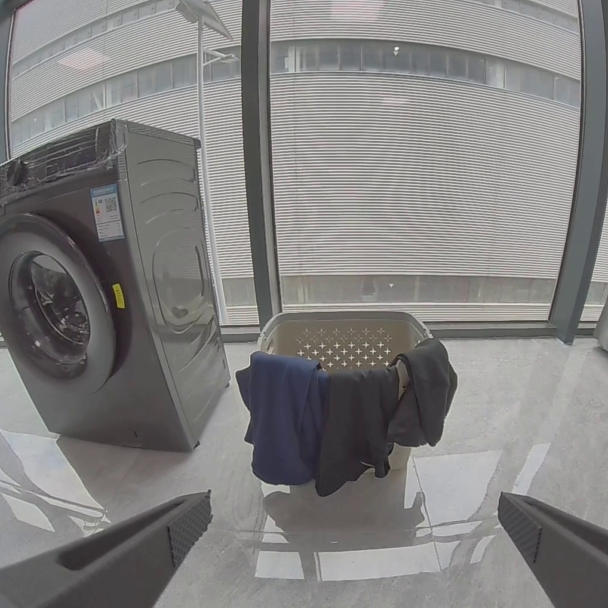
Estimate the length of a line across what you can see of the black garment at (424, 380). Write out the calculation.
Physical size ≈ 21.6 cm
Edge pixels: (418, 445), (429, 339)
Size in the image = sqrt((429 - 418)^2 + (445 - 339)^2) = 107 px
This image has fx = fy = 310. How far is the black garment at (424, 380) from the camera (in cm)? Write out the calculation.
Depth = focal length * physical size / size in the image = 310 * 21.6 / 107 = 62.6 cm
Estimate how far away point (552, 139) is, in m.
1.110
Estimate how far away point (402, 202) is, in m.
1.249
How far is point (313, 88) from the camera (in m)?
1.018
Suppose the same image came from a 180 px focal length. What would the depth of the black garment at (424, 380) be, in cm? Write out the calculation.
Depth = focal length * physical size / size in the image = 180 * 21.6 / 107 = 36.3 cm
